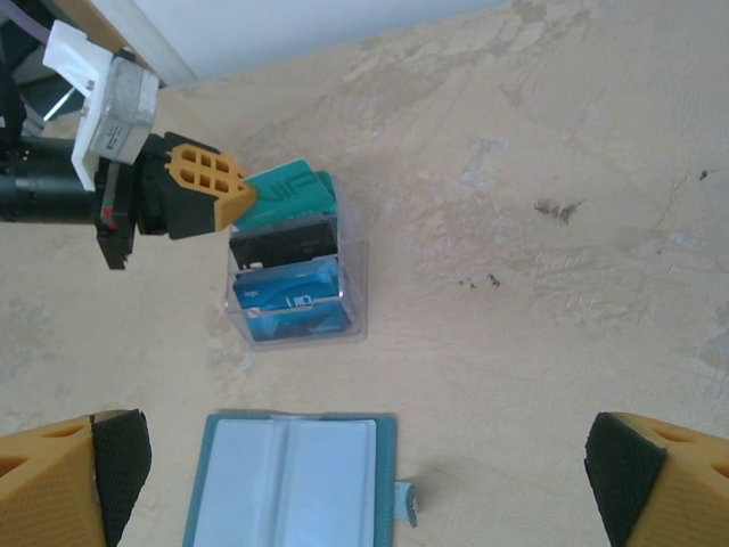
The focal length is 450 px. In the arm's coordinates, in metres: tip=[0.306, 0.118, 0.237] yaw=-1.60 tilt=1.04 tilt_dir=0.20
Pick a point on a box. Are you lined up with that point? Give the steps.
Box: at (296, 285)
Spot straight below the gripper: (495, 499)
Error right in the picture ≈ -0.125 m
Error up in the picture ≈ 0.147 m
Picture right, in the arm's axes = (cos(yaw), sin(yaw)) = (cos(-1.60), sin(-1.60)) = (-0.029, -1.000)
Picture up, in the arm's axes = (-sin(yaw), cos(yaw)) = (1.000, -0.029)
Move = error right * picture right + error up * picture up = -0.125 * (-0.029, -1.000) + 0.147 * (1.000, -0.029) = (0.151, 0.121) m
New position = tip + move = (0.306, 0.118) + (0.151, 0.121) = (0.457, 0.239) m
Distance to move = sqrt(0.151^2 + 0.121^2) = 0.193 m
Lined up (within 0.02 m)? 0.193 >= 0.02, so no
